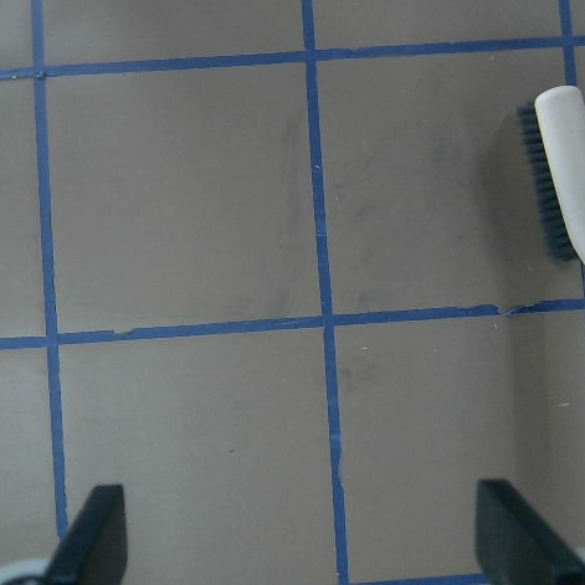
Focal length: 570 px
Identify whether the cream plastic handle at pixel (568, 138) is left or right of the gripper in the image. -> Right
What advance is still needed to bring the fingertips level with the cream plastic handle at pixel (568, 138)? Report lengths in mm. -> 320 millimetres
